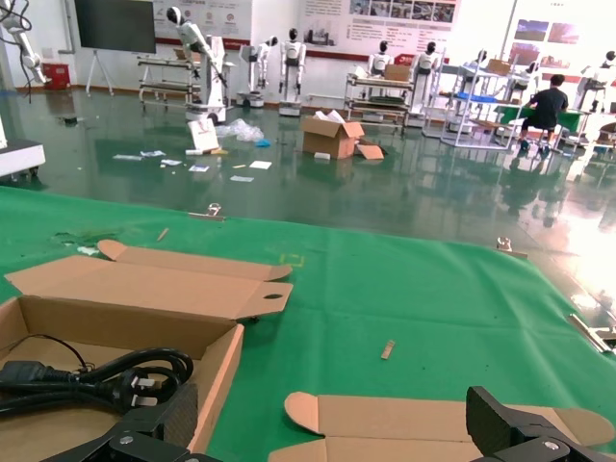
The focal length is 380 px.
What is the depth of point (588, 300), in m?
2.00
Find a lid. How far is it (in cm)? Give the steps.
Pixel: (118, 252)
Endpoints: (98, 248), (287, 275)
Size in pixels = sqrt((287 - 98)^2 + (275 - 248)^2) = 191 px
Real size: about 29.2 cm
Distance from the camera = focal length * real size / size in pixels = 380 * 29.2 / 191 = 58.1 cm
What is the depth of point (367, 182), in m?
3.61
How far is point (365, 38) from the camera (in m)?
5.37
